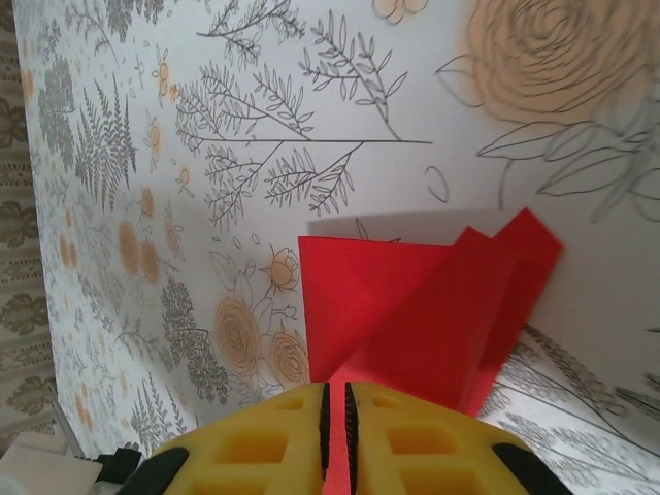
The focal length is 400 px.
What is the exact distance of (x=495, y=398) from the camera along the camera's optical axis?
0.342 ft

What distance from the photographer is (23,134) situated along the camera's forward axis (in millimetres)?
563

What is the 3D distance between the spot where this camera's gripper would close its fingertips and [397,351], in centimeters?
3.2

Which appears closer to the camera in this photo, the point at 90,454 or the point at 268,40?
the point at 268,40

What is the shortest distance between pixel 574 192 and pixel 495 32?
4.1cm

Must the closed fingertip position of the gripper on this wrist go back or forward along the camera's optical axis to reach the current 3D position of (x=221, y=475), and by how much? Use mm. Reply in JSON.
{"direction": "back", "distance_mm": 36}

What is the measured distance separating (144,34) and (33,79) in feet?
1.07

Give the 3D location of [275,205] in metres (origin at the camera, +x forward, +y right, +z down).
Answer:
(0.161, -0.023, -0.016)

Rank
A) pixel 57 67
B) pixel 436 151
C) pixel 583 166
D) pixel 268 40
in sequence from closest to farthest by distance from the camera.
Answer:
pixel 583 166
pixel 436 151
pixel 268 40
pixel 57 67

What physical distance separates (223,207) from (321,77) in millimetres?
83

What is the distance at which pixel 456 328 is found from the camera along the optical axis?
0.11m

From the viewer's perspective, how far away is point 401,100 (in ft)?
0.37

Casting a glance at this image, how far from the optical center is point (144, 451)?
1.081ft

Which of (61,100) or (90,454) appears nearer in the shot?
(61,100)

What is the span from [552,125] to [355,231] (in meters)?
0.06

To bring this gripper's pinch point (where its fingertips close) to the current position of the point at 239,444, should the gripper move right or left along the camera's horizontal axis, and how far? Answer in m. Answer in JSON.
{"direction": "left", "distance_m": 0.017}

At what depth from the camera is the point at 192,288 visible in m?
0.23

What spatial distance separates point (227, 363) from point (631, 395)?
0.17m

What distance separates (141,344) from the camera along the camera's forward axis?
299 millimetres

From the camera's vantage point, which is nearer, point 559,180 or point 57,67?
point 559,180

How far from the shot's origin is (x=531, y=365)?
3.81 inches

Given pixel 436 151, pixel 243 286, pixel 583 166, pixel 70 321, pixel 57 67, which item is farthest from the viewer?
pixel 70 321

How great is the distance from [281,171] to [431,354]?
0.287 feet

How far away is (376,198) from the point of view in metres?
0.12

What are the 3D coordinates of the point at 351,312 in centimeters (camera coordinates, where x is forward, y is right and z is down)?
(13.5, 0.6, 2.2)

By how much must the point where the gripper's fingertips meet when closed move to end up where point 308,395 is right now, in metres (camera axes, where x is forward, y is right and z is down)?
(-0.012, -0.006, -0.006)

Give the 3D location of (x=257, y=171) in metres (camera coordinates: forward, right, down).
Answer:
(0.166, -0.031, -0.031)
